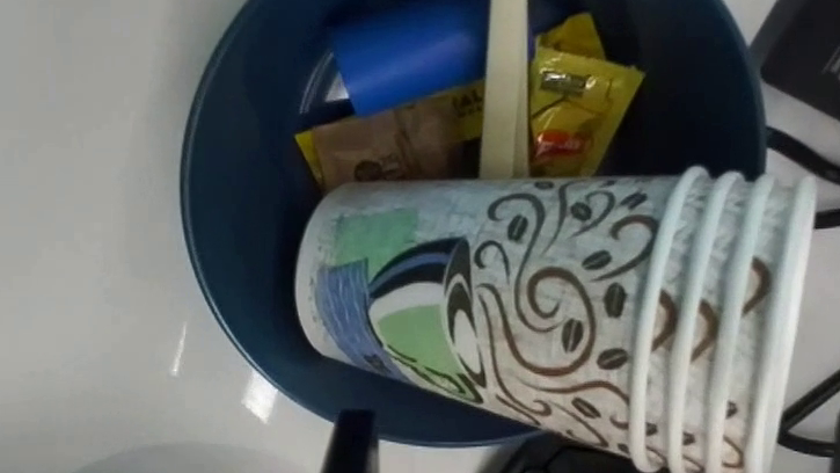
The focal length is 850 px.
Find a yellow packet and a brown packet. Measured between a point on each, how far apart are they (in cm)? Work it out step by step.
Yellow packet: at (581, 94), depth ≈ 28.6 cm
Brown packet: at (401, 143), depth ≈ 28.7 cm
Difference in the image plane ≈ 6.3 cm
Depth difference = 28.7 − 28.6 = 0.1 cm
Distance = √(difference in the image plane² + depth difference²) = √(6.3² + 0.1²) = 6.3 cm
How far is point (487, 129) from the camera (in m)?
0.260
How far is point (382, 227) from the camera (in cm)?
25.1
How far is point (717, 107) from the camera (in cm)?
26.4
